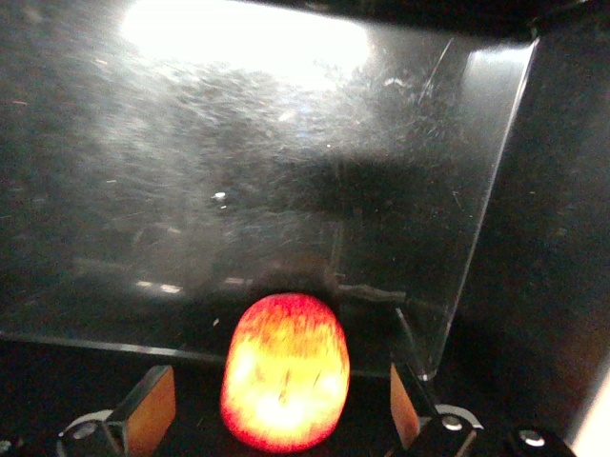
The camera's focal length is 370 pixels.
[request] how far apart pixel (314, 139) and pixel (188, 149)
Answer in m. Just the number.
[reply] 0.067
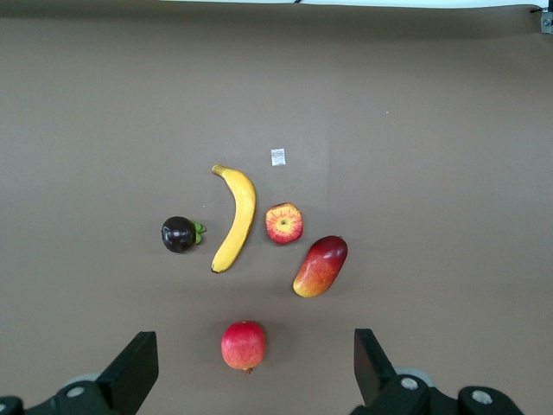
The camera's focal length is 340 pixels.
[request] how far apart pixel (25, 335) and pixel (460, 60)
Answer in m. Just the number.
[reply] 0.942
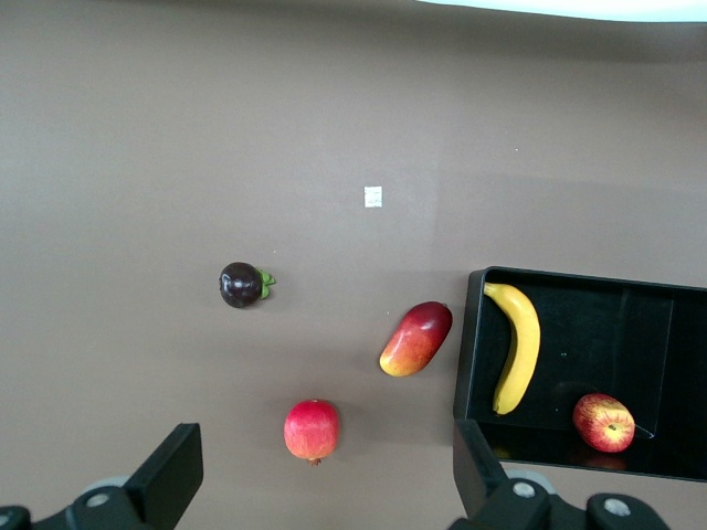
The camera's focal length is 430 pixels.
[request] how far apart pixel (679, 92) and pixel (681, 340)
Answer in m. Just the number.
[reply] 0.352
